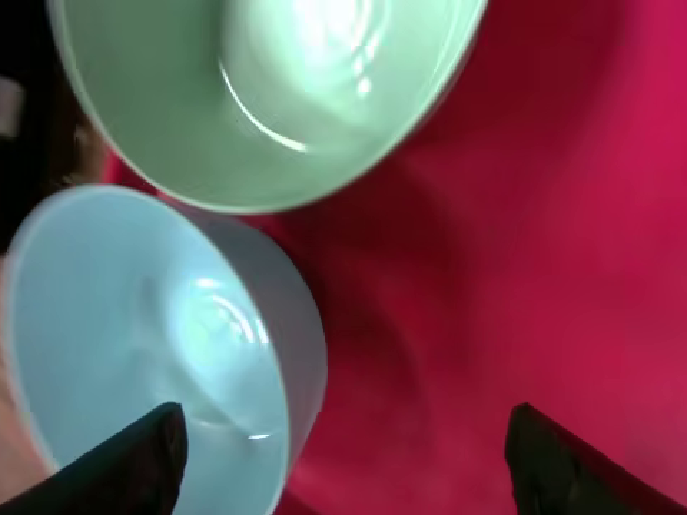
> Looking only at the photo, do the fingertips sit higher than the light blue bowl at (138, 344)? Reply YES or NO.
NO
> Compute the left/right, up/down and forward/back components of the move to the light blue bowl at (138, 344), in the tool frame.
left: 83 mm, down: 36 mm and forward: 80 mm
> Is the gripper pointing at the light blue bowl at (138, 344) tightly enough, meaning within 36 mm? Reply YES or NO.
NO
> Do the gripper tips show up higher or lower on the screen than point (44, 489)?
higher
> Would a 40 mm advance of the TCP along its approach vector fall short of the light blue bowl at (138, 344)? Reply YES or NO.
YES
